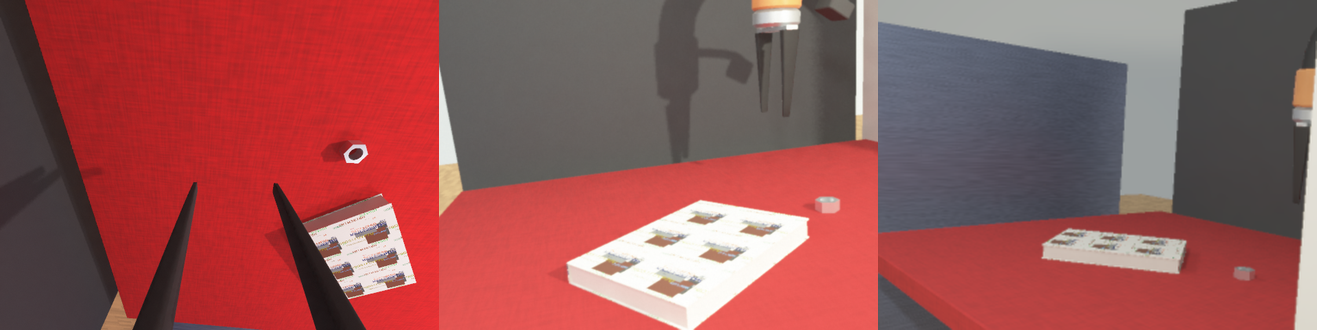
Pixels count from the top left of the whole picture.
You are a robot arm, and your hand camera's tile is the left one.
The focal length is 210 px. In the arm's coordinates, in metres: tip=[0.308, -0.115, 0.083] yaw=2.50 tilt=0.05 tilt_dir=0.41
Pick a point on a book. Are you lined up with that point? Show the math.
Book: pixel (363, 246)
Where the gripper would land: (233, 136)
Gap right in the picture ≈ 0.213 m
Gap up in the picture ≈ -0.177 m
Picture right, in the arm's axes = (cos(yaw), sin(yaw)) = (cos(2.50), sin(2.50)) = (-0.801, 0.598)
Picture up, in the arm's axes = (-sin(yaw), cos(yaw)) = (-0.598, -0.801)
Move = gap right · picture right + gap up · picture up = 0.213 · (-0.801, 0.598) + (-0.177) · (-0.598, -0.801) = (-0.065, 0.269) m
Target = tip + move = (0.308, -0.115) + (-0.065, 0.269) = (0.243, 0.154) m
Distance to move = √((-0.065)² + 0.269²) = 0.277 m
Lined up (within 0.02 m)? 0.277 ≥ 0.02, so no
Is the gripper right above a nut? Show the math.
Nut: pixel (356, 154)
Where the gripper would land: (233, 136)
Gap right in the picture ≈ 0.160 m
Gap up in the picture ≈ -0.020 m
Picture right, in the arm's axes = (cos(yaw), sin(yaw)) = (cos(2.50), sin(2.50)) = (-0.801, 0.598)
Picture up, in the arm's axes = (-sin(yaw), cos(yaw)) = (-0.598, -0.801)
Move = gap right · picture right + gap up · picture up = 0.160 · (-0.801, 0.598) + (-0.020) · (-0.598, -0.801) = (-0.116, 0.112) m
Target = tip + move = (0.308, -0.115) + (-0.116, 0.112) = (0.192, -0.003) m
Distance to move = √((-0.116)² + 0.112²) = 0.161 m
Lined up (within 0.02 m)? 0.161 ≥ 0.02, so no
